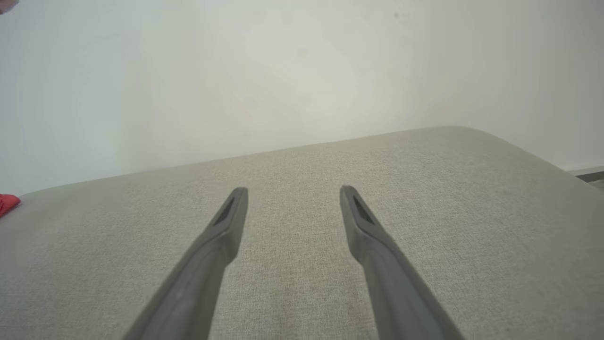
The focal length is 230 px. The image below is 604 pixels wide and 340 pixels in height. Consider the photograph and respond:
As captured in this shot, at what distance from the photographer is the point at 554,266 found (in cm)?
17.5

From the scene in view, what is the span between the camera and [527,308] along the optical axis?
0.15m

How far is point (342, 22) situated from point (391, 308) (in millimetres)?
544

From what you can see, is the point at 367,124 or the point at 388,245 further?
the point at 367,124

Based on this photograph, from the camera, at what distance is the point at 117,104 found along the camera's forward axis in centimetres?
53.9

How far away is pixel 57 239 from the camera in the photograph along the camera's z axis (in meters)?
0.28

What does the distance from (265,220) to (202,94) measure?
16.10 inches

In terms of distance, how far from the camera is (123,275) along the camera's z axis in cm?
21.9

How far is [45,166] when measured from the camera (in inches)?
23.94

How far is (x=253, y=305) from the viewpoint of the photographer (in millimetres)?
182

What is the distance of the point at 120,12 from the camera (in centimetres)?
45.6

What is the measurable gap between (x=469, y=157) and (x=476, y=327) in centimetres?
24.6

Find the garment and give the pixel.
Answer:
[7,204]

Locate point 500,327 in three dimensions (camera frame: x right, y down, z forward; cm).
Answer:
(13.4, 10.7, 14.8)

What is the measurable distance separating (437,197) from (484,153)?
0.499 feet

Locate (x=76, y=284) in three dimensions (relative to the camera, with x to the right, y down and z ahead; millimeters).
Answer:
(-224, 114, 217)

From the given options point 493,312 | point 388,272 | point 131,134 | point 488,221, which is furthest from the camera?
point 131,134

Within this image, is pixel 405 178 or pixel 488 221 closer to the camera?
pixel 488 221
